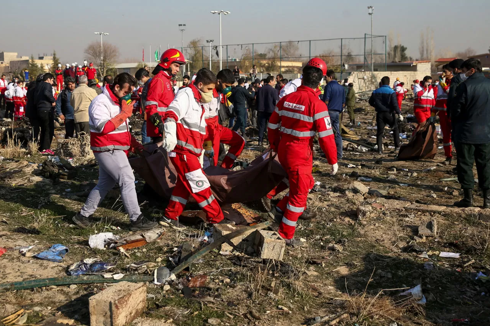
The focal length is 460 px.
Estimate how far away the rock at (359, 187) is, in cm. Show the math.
Edge pixels: (352, 182), (367, 192)
Physical size ~ 27.1 cm
Apparent size = sqrt((367 - 352)**2 + (192 - 182)**2) = 18 px
Distance = focal length * physical size / apparent size = 460 * 27.1 / 18 = 692.6 cm
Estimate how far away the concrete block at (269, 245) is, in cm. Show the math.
Edge pixels: (254, 245), (285, 245)
Physical size ~ 29.8 cm
Apparent size = 285 - 254 = 31 px
Distance = focal length * physical size / apparent size = 460 * 29.8 / 31 = 442.2 cm
